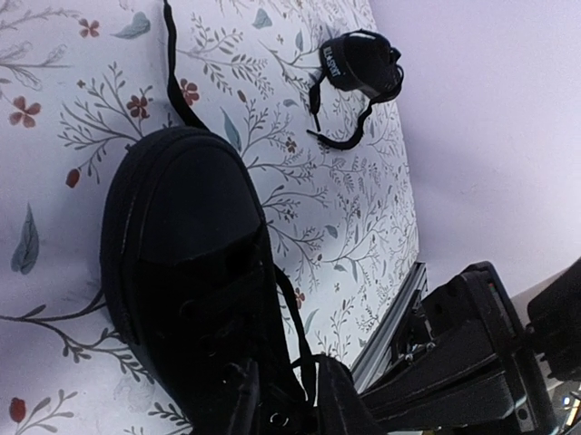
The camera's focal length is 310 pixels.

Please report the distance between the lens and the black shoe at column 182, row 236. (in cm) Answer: Close to 10.4 centimetres.
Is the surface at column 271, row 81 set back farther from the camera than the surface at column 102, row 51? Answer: Yep.
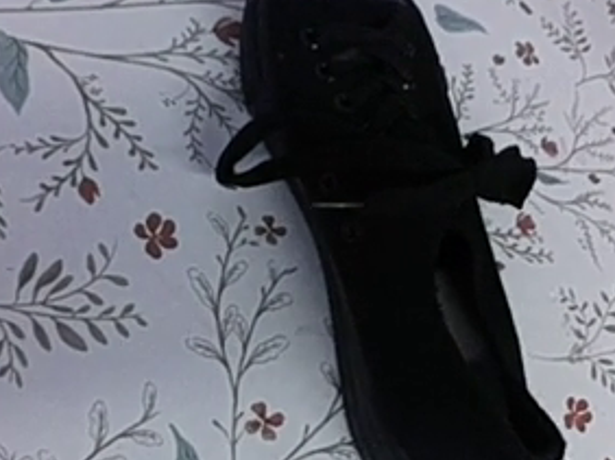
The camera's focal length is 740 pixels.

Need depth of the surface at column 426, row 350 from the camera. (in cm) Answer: The depth is 23.6 centimetres.
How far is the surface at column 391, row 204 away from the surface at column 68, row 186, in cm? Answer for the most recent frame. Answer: It's about 12.1 centimetres.
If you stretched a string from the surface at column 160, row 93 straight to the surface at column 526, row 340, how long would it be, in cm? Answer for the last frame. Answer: roughly 19.1 centimetres
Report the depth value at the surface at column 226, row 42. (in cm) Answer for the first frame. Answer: The camera is 19.2 centimetres from the surface at column 226, row 42.
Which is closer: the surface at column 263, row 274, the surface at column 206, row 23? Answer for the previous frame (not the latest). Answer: The nearer one is the surface at column 263, row 274.
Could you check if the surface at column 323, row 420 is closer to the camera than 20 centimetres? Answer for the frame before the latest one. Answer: Yep.
